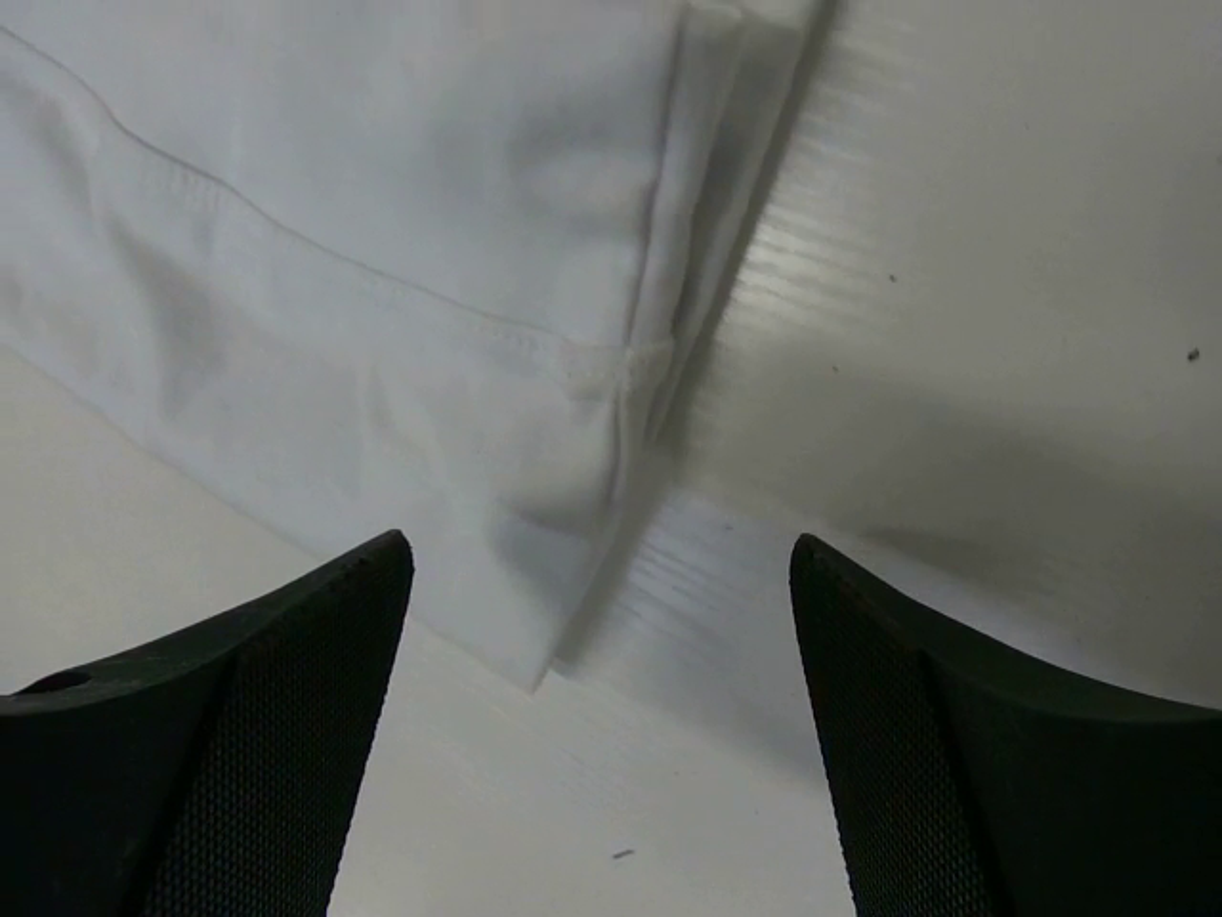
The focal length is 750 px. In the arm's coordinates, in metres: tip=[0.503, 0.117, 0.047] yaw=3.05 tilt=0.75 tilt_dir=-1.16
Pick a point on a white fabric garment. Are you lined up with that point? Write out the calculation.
White fabric garment: at (379, 258)
Spot straight below the gripper: (653, 509)
Offset right in the image: about -0.076 m
Offset up in the image: about 0.057 m
Image right, in the arm's axes = (cos(yaw), sin(yaw)) = (cos(3.05), sin(3.05)) = (-0.996, 0.091)
Image up, in the arm's axes = (-sin(yaw), cos(yaw)) = (-0.091, -0.996)
Move = offset right * image right + offset up * image up = -0.076 * (-0.996, 0.091) + 0.057 * (-0.091, -0.996) = (0.071, -0.064) m
New position = tip + move = (0.503, 0.117) + (0.071, -0.064) = (0.574, 0.053) m
Length of the move = sqrt(0.071^2 + (-0.064)^2) = 0.096 m
Lined up (within 0.02 m)? 0.096 >= 0.02, so no
